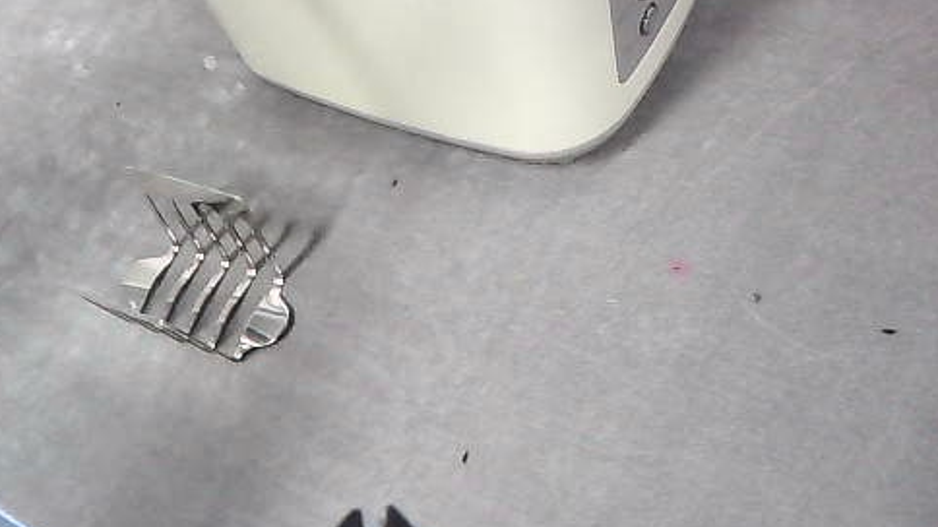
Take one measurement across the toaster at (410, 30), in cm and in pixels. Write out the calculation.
Actual size ≈ 23.7 cm
Edge pixels: (225, 30), (681, 30)
Size in pixels = 681 - 225 = 456 px
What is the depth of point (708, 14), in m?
0.459
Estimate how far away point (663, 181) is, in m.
0.428
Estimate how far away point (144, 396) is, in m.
0.475
